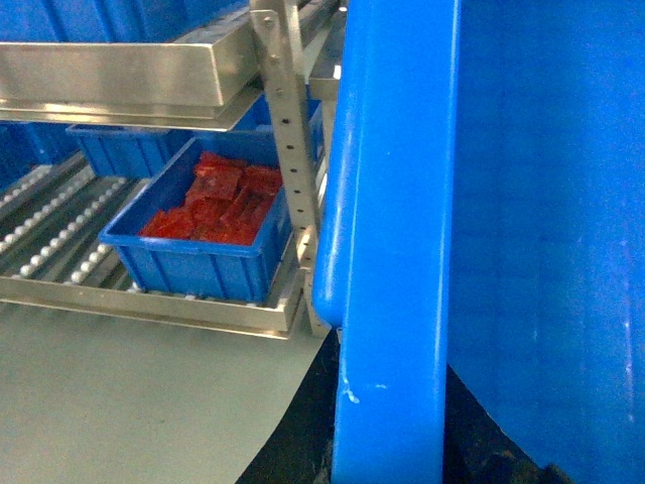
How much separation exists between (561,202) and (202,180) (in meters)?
1.045

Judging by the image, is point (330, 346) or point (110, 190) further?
point (110, 190)

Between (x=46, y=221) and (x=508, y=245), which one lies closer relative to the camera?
(x=508, y=245)

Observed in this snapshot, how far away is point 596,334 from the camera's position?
7.98 inches

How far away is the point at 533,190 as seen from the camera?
8.58 inches

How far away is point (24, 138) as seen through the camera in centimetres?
131.3

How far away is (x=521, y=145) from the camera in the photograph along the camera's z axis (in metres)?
0.225

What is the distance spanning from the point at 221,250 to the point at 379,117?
2.609 ft

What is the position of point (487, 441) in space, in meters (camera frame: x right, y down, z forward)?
(0.025, 0.031, 0.065)

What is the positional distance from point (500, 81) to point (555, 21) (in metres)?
0.051

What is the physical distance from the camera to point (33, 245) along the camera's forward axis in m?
1.111

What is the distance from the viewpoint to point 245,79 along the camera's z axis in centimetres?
54.4

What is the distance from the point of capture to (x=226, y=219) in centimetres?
100.9

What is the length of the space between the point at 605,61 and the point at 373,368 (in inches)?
10.13

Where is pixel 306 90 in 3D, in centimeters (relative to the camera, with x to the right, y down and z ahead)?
(-4.5, -26.9, 68.3)

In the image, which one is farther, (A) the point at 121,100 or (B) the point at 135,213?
(B) the point at 135,213

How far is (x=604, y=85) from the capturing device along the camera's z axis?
228 millimetres

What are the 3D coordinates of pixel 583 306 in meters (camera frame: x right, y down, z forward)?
(0.127, 0.029, 0.206)

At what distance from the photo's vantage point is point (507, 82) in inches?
9.36

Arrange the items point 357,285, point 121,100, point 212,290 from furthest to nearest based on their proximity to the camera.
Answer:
1. point 212,290
2. point 121,100
3. point 357,285

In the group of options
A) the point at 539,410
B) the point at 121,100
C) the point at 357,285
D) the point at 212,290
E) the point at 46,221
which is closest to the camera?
the point at 357,285

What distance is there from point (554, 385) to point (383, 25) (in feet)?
0.630

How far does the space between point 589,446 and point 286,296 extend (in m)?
0.775
